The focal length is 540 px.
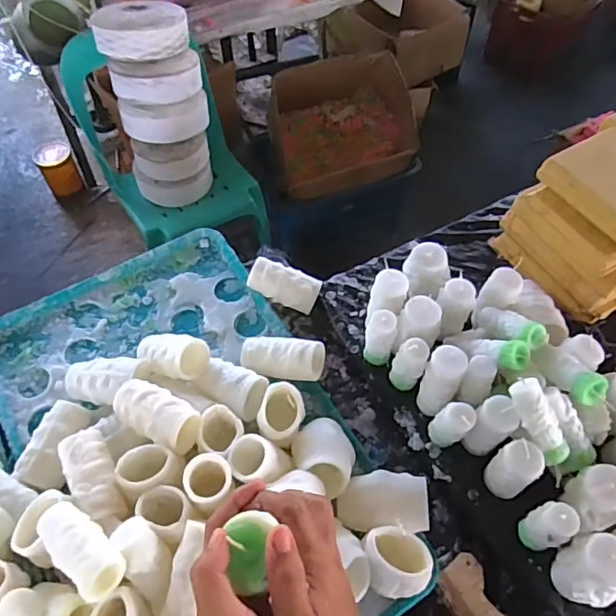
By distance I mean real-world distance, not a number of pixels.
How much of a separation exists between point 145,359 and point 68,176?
1414mm

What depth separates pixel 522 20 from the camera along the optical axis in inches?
87.76

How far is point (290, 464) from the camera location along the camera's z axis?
2.295ft

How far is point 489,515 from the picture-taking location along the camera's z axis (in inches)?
27.30

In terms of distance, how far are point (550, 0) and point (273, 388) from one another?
2.228 metres

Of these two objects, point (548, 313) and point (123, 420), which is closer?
point (123, 420)

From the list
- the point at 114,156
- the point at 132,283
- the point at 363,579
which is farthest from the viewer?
the point at 114,156

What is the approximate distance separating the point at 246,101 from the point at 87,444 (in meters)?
1.927

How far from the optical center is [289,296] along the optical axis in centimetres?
88.3

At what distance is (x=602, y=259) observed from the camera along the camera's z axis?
742 mm

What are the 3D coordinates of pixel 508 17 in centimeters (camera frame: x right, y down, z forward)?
(84.0, -121.3, 224.4)

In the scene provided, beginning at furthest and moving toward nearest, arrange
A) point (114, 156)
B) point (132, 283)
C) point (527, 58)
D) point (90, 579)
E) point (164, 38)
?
point (527, 58)
point (114, 156)
point (164, 38)
point (132, 283)
point (90, 579)

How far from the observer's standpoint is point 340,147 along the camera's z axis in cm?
174.5

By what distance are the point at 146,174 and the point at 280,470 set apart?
3.311 ft

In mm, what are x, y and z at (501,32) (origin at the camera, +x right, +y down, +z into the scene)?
(825, -1174, 2288)

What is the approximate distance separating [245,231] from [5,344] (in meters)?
1.012

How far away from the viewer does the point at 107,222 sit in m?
1.908

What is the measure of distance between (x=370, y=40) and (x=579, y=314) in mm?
1377

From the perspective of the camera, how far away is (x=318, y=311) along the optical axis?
0.906 metres

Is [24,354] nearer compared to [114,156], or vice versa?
[24,354]

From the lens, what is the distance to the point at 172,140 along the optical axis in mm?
1361

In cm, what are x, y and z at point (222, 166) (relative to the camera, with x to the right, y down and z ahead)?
(-24.1, -40.1, 152.3)

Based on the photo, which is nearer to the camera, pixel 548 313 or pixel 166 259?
pixel 548 313
